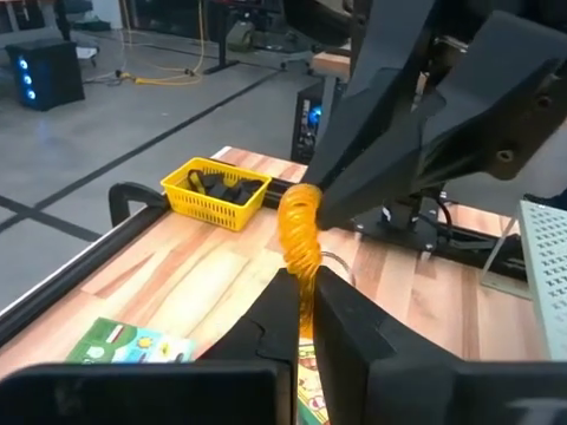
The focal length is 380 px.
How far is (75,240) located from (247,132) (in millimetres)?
1645

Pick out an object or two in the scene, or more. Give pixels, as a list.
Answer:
- orange ring (300,233)

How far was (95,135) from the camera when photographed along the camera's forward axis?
9.212 ft

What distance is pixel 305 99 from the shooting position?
253.4cm

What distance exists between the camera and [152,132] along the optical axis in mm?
2914

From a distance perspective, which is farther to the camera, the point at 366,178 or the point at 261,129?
the point at 261,129

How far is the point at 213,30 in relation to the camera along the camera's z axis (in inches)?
193.68

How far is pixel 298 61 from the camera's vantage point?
4.738 metres

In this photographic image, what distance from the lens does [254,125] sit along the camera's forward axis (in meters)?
3.205

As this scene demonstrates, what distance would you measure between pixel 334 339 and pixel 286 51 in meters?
5.284

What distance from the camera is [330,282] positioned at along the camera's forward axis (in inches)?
3.68

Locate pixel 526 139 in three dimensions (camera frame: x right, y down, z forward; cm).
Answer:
(7.8, -2.3, 12.5)

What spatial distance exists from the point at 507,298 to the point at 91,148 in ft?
8.914

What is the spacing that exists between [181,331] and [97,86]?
395.8 centimetres

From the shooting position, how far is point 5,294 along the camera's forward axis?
1.492 metres

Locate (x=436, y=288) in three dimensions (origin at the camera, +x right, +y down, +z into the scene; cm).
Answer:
(21.6, 10.8, 54.6)

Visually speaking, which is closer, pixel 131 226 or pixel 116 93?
pixel 131 226
